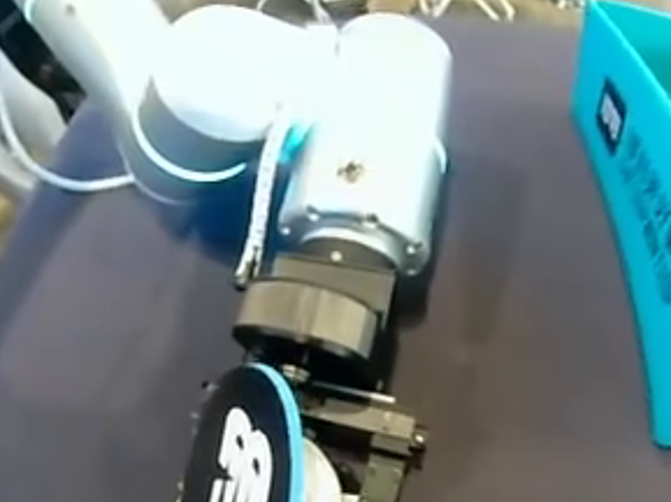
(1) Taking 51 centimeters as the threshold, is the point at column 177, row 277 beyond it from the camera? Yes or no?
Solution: no
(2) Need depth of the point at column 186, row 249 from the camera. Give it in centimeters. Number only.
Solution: 42.5
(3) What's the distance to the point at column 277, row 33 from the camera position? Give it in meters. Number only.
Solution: 0.303
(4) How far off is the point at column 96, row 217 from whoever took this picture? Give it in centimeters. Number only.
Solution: 47.6
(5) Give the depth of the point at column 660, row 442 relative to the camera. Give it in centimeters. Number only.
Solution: 26.6
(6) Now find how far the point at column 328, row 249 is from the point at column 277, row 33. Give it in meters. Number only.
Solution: 0.151
